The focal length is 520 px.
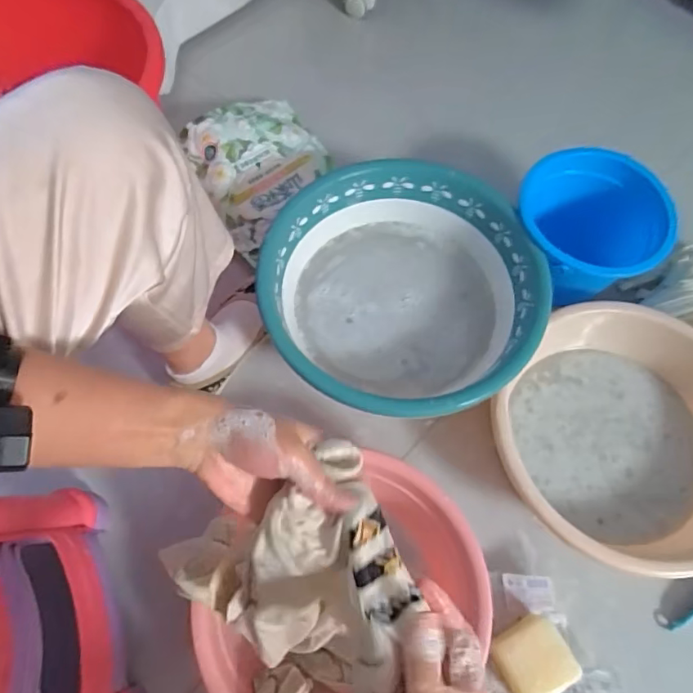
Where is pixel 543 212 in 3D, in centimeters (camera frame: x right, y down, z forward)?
(30.9, -21.1, 83.3)

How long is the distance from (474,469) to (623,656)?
27.7cm

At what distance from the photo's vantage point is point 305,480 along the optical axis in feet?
1.084

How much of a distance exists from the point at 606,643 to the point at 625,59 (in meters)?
1.098

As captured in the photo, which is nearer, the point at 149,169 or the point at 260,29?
the point at 149,169

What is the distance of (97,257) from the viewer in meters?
0.344

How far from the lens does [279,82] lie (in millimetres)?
1072

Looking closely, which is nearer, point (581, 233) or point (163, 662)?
point (163, 662)

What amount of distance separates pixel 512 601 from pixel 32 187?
0.656 m

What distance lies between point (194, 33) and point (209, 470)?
959 mm

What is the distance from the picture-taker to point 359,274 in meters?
0.771

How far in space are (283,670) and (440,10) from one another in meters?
1.226

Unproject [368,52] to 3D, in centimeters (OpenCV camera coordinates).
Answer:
(4.6, -62.4, 112.0)

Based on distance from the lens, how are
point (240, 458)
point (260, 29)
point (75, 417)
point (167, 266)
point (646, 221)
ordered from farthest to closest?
point (260, 29)
point (646, 221)
point (167, 266)
point (240, 458)
point (75, 417)

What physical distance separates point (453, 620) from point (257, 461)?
16.7cm

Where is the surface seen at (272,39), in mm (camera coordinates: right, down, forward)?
(-148, -611, 1045)

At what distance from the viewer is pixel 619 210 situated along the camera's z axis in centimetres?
79.3

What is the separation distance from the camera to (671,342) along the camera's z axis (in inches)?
27.39

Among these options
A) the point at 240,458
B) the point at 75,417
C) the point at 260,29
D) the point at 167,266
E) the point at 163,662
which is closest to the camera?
the point at 75,417

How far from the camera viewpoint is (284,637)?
1.648 feet

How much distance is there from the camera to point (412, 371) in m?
0.709

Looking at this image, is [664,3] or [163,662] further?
[664,3]

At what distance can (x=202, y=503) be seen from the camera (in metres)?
0.679
